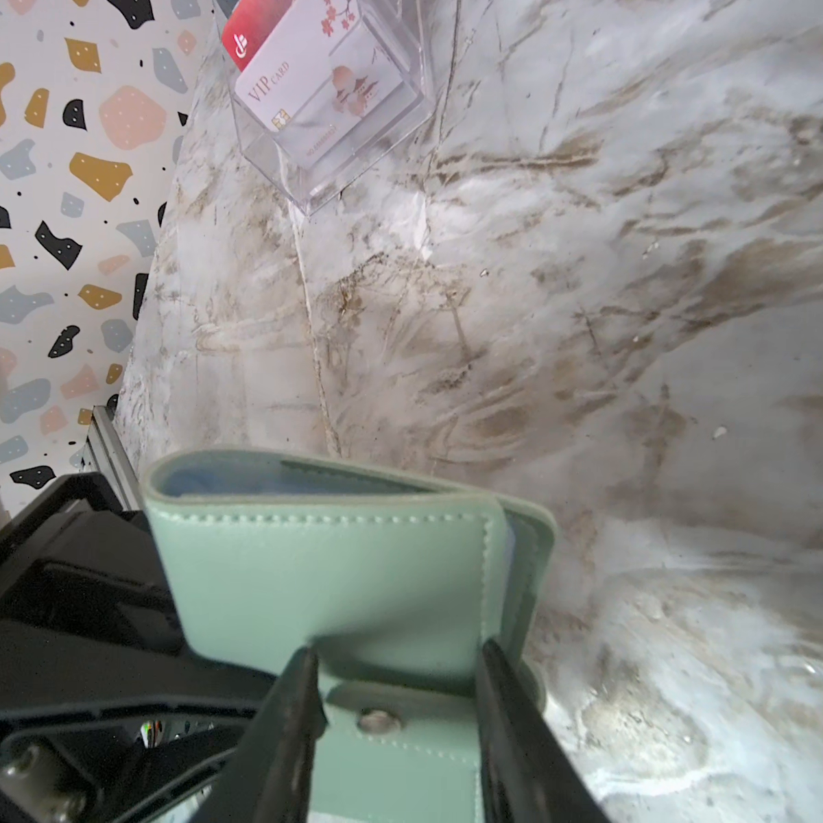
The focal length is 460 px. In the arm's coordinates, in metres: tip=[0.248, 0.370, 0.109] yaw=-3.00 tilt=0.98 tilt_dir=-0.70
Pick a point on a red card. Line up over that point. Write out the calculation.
Red card: at (252, 29)
Going straight down, the gripper lands at: (391, 669)
Offset right in the picture: about -0.123 m
Offset up in the picture: about 0.263 m
Picture right, in the arm's axes = (cos(yaw), sin(yaw)) = (cos(-3.00), sin(-3.00)) = (-0.990, -0.141)
Picture up, in the arm's axes = (-sin(yaw), cos(yaw)) = (0.141, -0.990)
Move = offset right * picture right + offset up * picture up = -0.123 * (-0.990, -0.141) + 0.263 * (0.141, -0.990) = (0.159, -0.243) m
Target = tip + move = (0.248, 0.370) + (0.159, -0.243) = (0.407, 0.127) m
Distance to move = sqrt(0.159^2 + (-0.243)^2) = 0.290 m
Lined up to begin with (within 0.02 m)? 0.290 >= 0.02, so no
